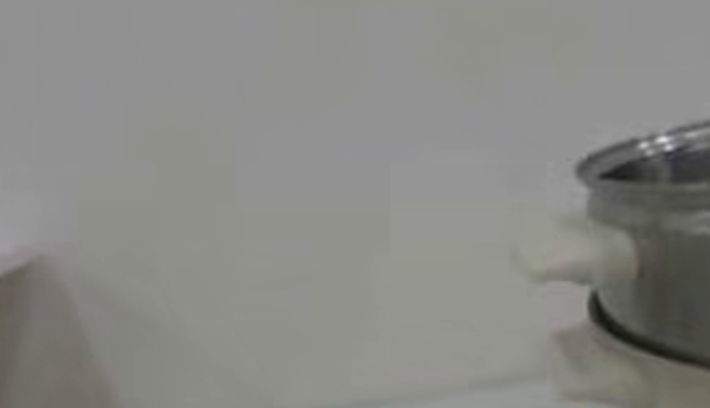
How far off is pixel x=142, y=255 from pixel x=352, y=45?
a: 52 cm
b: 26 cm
b: 26 cm

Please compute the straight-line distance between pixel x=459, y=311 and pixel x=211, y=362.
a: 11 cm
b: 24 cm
b: 24 cm

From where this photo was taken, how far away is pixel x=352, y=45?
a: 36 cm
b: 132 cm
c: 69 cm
c: 69 cm

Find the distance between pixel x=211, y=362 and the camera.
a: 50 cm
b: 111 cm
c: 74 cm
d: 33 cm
c: 74 cm

